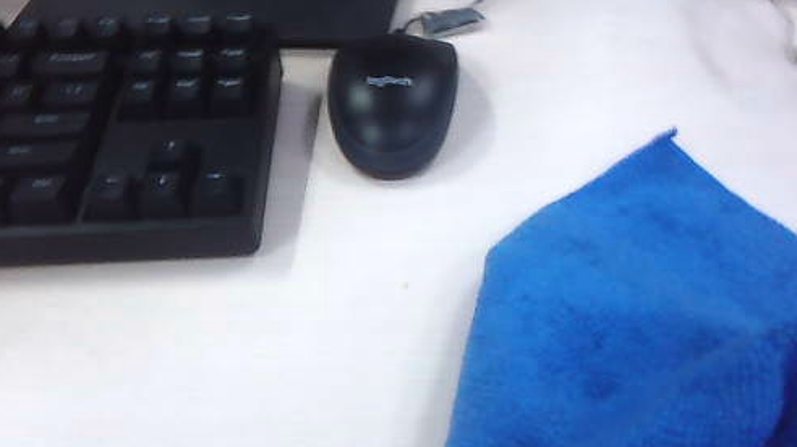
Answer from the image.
| deeper object, the keyboard at <29, 141> vs the blue rag | the keyboard |
| width (the black mouse) | 0.06 m |
